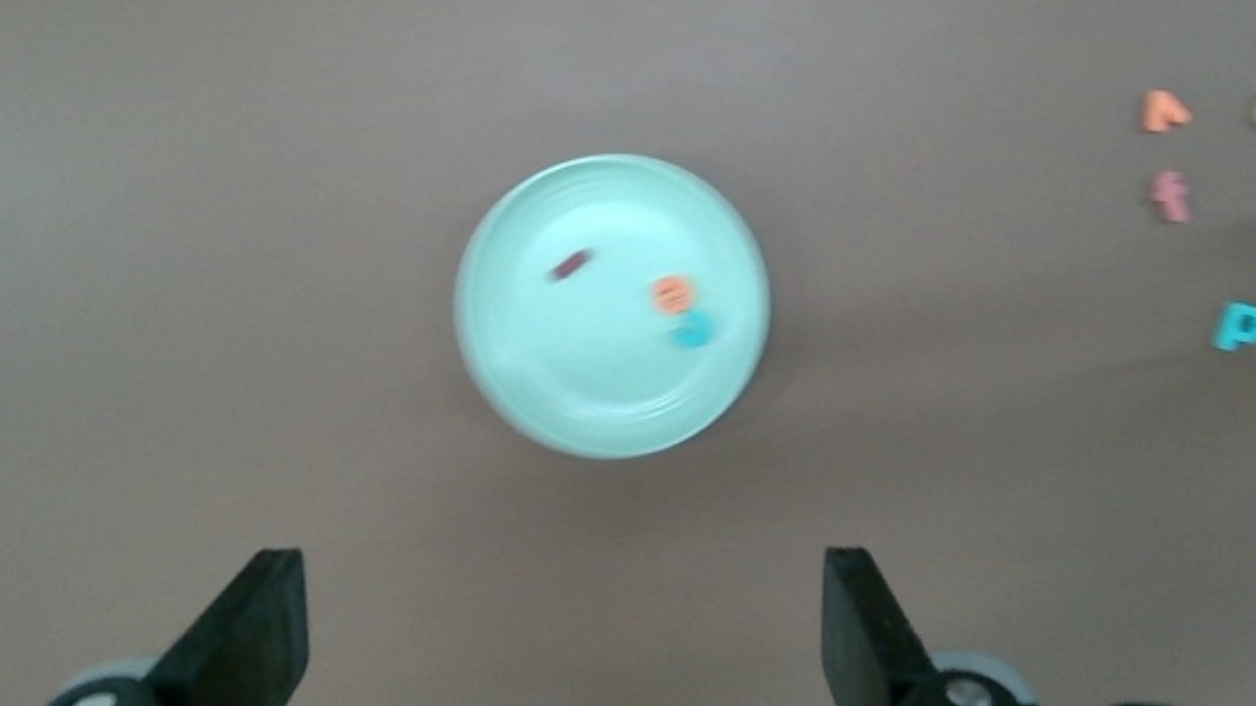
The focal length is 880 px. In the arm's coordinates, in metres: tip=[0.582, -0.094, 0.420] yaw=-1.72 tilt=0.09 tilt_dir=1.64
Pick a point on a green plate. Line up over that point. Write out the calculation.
Green plate: at (598, 372)
Where the gripper would land: (663, 262)
Offset right in the image ≈ -0.045 m
Offset up in the image ≈ -0.073 m
Image right, in the arm's axes = (cos(yaw), sin(yaw)) = (cos(-1.72), sin(-1.72)) = (-0.149, -0.989)
Image up, in the arm's axes = (-sin(yaw), cos(yaw)) = (0.989, -0.149)
Move = offset right × image right + offset up × image up = -0.045 × (-0.149, -0.989) + (-0.073) × (0.989, -0.149) = (-0.065, 0.055) m
Goal = tip + move = (0.582, -0.094) + (-0.065, 0.055) = (0.517, -0.039) m
Distance to move = √((-0.065)² + 0.055²) = 0.085 m
Lined up already (within 0.02 m)? 0.085 ≥ 0.02, so no
